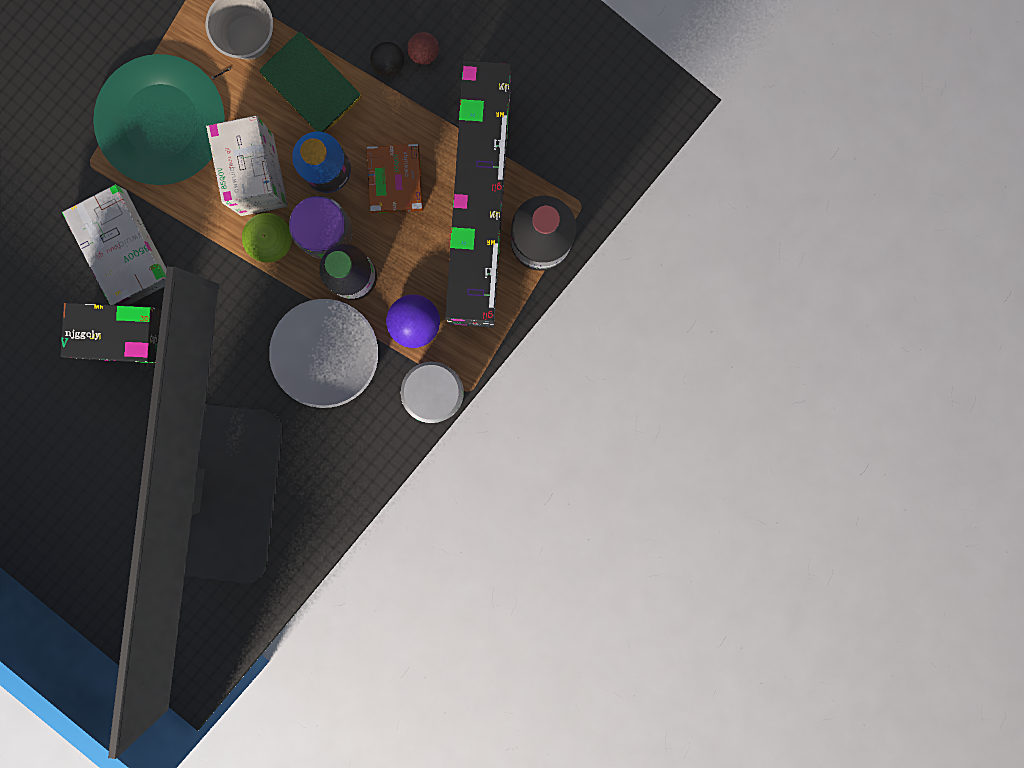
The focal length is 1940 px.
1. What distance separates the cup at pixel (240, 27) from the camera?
245 centimeters
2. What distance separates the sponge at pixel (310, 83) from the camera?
243 centimeters
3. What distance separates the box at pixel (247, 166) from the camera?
228 centimeters
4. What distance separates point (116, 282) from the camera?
238 centimeters
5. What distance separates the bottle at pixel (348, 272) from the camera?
223 centimeters
